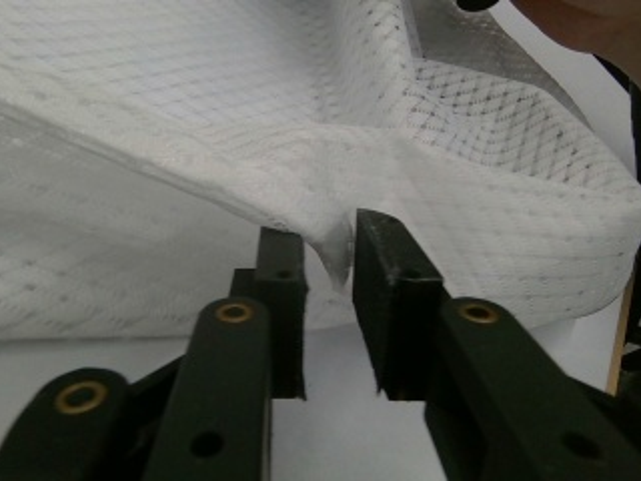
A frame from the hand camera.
pixel 471,35 / the netting at 339,245 distance: 21 centimeters
camera depth of the netting at 339,245: 12 centimeters
pixel 419,287 vs pixel 203,271 nearer: Pixel 419,287
measured depth of pixel 613,325: 24 centimeters
